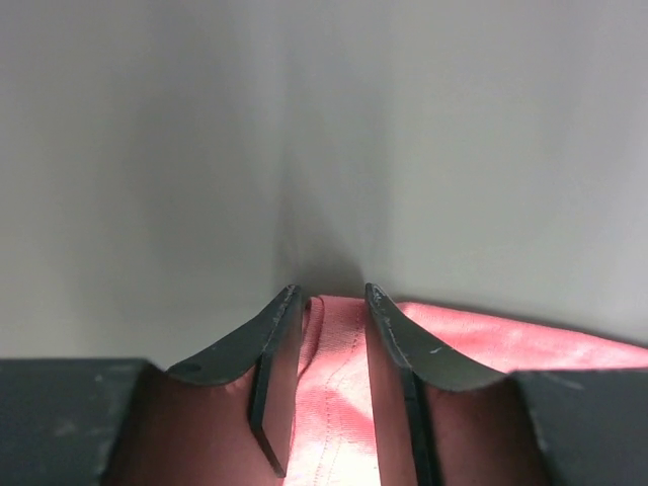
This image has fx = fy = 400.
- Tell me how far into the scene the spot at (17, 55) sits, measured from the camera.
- 4.4 inches
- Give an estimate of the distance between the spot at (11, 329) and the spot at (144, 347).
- 1.7 inches
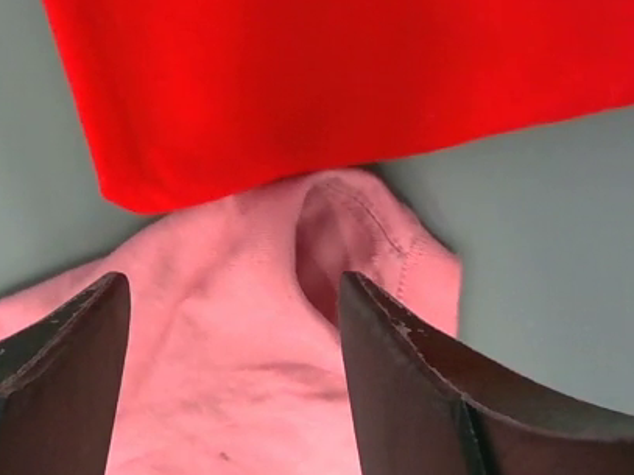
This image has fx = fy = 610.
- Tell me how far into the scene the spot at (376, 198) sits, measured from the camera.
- 7.3 inches
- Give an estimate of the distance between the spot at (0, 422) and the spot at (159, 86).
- 4.3 inches
